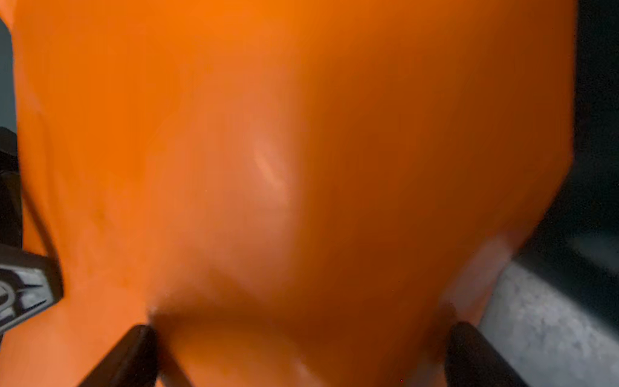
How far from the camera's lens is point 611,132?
0.096 metres

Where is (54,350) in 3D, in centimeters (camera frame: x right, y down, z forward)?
(-8.6, 4.8, 14.5)

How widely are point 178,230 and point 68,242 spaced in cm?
6.2

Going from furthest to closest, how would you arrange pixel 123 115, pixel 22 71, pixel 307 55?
pixel 22 71 > pixel 123 115 > pixel 307 55

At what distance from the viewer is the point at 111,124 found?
0.268 ft

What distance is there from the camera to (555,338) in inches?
4.67

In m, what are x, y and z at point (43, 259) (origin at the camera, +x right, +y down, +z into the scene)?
(-0.086, 0.019, 0.134)

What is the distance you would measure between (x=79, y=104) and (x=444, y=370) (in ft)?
0.325

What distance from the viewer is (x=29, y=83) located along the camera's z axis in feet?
0.363

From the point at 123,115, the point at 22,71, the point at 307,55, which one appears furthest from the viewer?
the point at 22,71

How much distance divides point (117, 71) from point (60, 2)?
27 millimetres

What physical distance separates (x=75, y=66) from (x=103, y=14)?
2.0cm

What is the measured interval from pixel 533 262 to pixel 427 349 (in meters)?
0.049

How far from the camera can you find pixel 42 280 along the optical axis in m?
0.134

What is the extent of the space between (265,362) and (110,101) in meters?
0.055

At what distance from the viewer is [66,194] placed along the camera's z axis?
11.4 cm

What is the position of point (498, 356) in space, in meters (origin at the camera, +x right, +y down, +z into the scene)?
(0.035, 0.028, 0.085)

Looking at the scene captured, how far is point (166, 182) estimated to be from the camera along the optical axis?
7.6cm

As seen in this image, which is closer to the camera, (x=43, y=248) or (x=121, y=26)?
(x=121, y=26)

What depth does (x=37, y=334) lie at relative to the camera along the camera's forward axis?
151 mm

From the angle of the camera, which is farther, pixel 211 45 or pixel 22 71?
pixel 22 71

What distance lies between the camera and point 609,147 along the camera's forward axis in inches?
3.82

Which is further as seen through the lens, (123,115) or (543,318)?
(543,318)
